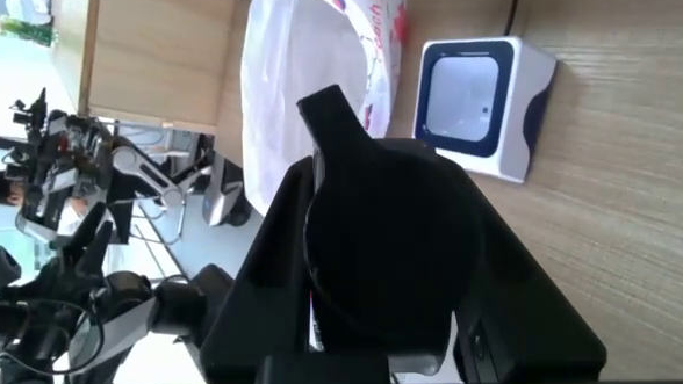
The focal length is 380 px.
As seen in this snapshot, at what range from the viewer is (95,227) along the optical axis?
1.895 ft

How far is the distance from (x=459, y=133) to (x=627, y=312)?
182mm

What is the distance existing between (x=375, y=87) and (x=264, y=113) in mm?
177

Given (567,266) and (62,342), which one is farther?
(62,342)

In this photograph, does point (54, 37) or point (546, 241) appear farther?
point (54, 37)

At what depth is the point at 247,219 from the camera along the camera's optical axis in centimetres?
215.7

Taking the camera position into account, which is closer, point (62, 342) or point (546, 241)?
point (546, 241)

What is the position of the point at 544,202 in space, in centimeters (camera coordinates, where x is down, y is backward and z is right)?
(0.9, -32.5, 17.4)

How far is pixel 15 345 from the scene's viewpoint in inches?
19.43

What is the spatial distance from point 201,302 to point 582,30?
0.612 m

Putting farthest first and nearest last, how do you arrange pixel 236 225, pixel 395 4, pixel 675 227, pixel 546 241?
pixel 236 225
pixel 395 4
pixel 546 241
pixel 675 227

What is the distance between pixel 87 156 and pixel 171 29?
4.349ft

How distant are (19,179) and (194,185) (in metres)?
0.807

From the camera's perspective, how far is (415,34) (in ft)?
1.452

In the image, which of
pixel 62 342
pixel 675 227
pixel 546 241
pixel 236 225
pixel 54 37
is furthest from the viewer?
pixel 236 225

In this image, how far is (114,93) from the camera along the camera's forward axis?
0.747 m

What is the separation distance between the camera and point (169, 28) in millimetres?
758

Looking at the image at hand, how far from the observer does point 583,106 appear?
1.005 ft

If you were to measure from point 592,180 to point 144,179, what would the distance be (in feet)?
6.760

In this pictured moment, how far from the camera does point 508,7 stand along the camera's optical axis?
0.359 metres

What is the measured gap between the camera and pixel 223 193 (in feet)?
6.534

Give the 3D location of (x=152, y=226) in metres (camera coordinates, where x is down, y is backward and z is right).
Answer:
(0.312, -3.375, -1.693)

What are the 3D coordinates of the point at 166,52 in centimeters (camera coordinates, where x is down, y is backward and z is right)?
(-28.8, -77.3, -36.0)
